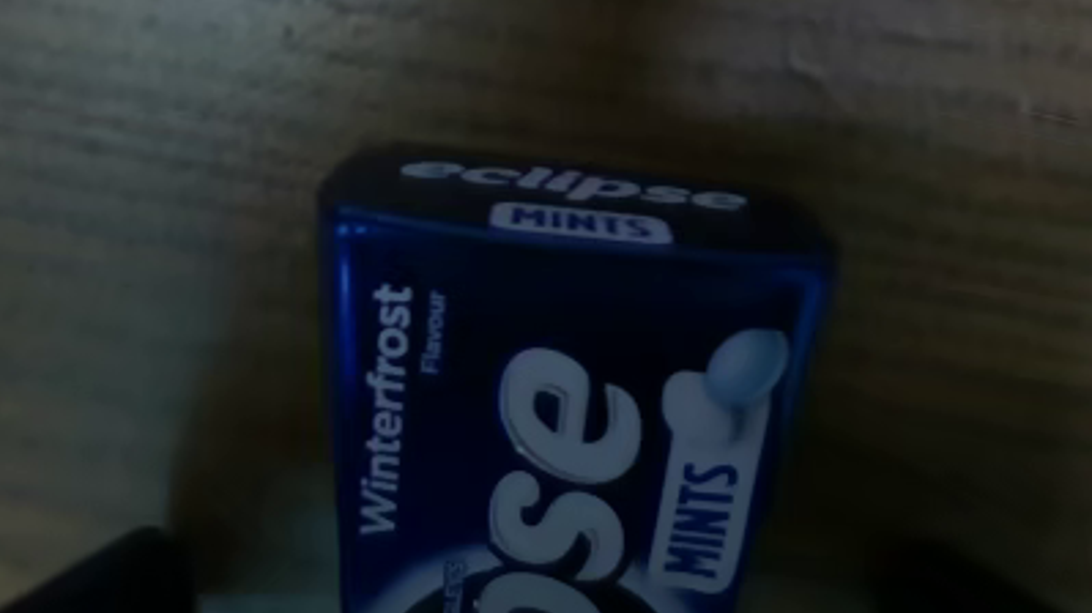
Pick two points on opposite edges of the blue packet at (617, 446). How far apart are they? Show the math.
True size ≈ 3.6 cm
Edges: (335, 446), (781, 446)
Size in the image = 781 − 335 = 446 px
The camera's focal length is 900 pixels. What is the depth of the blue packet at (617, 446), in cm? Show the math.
Distance from the camera = focal length × true size / size in the image = 900 × 3.6 / 446 = 7.3 cm
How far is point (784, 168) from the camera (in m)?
0.08
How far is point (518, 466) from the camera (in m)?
0.07
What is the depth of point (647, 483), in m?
0.07
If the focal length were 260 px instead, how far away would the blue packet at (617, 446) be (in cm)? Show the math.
Distance from the camera = focal length × true size / size in the image = 260 × 3.6 / 446 = 2.1 cm
